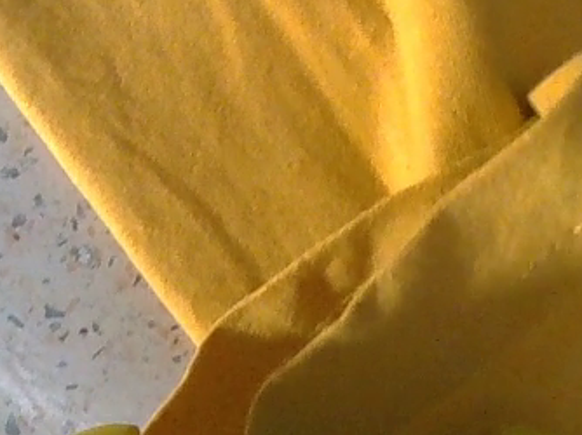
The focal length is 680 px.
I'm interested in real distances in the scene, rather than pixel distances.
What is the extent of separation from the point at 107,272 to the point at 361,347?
68 millimetres

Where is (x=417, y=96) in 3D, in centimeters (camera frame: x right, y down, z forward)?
(2.2, -2.1, 11.6)

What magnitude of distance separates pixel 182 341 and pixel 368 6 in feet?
0.25

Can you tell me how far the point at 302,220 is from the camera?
0.13 metres

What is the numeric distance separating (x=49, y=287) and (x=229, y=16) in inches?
2.53

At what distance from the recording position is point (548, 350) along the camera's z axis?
9.0cm

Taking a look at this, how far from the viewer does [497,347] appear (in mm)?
90

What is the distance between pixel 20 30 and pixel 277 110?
1.94 inches

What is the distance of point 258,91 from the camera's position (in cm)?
12.6

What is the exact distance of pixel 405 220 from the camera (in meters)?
0.11

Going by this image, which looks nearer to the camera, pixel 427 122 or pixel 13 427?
pixel 427 122

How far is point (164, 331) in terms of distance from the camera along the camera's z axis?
0.14 meters

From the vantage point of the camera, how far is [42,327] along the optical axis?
138 mm

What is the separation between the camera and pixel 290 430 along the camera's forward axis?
92 millimetres

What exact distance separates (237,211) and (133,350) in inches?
1.49

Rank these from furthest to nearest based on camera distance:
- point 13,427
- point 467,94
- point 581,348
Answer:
point 13,427 → point 467,94 → point 581,348

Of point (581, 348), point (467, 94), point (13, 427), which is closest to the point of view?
point (581, 348)

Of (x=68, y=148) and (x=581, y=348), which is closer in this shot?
(x=581, y=348)

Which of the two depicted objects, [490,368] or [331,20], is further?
[331,20]

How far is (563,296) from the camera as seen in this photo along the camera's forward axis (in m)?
0.09

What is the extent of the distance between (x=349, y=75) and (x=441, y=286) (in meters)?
0.05

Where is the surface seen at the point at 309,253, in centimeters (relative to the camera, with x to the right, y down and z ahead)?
(0.3, 0.6, 11.7)

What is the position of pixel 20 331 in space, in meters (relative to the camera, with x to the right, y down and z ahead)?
(-0.054, 0.023, 0.138)
